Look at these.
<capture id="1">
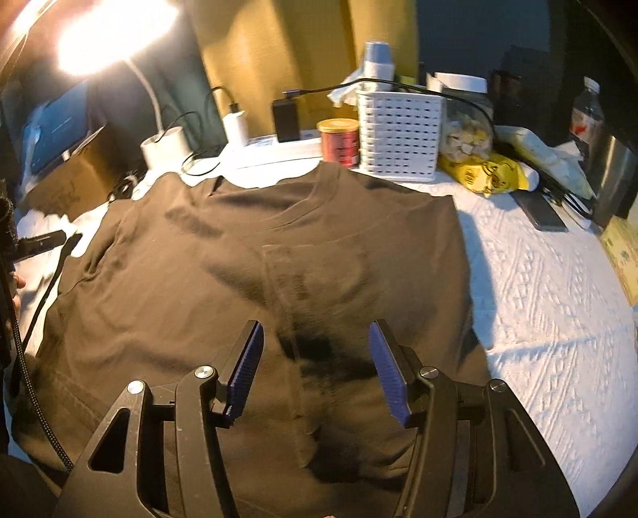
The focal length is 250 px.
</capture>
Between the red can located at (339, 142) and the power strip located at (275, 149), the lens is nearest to the red can.
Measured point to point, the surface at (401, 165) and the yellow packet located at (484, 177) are 10.5 cm apart.
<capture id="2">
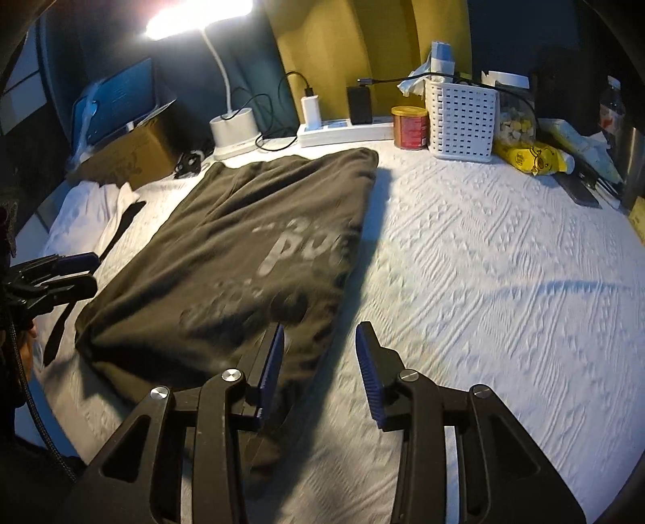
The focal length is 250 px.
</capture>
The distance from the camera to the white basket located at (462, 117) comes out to 24.9 cm.
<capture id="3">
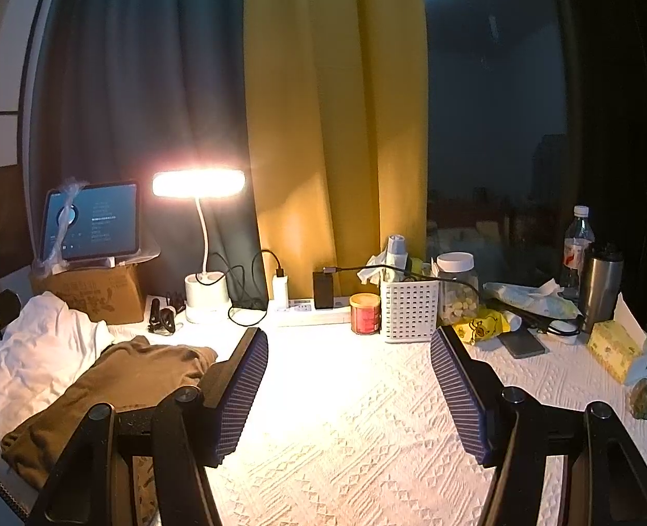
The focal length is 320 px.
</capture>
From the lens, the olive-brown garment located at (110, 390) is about 36.4 cm away.
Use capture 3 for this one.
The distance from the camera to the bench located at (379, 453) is 31.2 cm.
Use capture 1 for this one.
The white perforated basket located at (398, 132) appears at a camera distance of 23.8 cm.
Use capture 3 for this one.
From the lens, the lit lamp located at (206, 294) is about 64.7 cm away.
